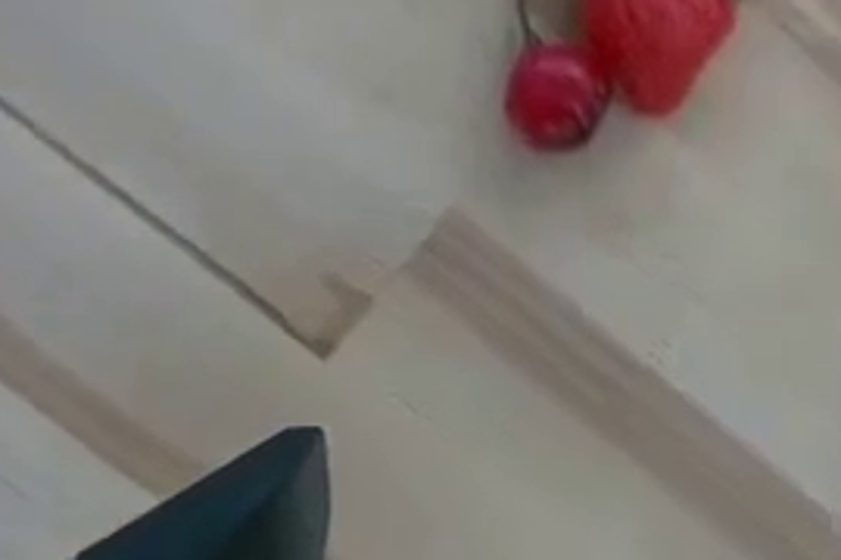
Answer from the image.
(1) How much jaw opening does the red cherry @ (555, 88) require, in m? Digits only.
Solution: 0.021
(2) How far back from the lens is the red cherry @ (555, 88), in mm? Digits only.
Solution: 208
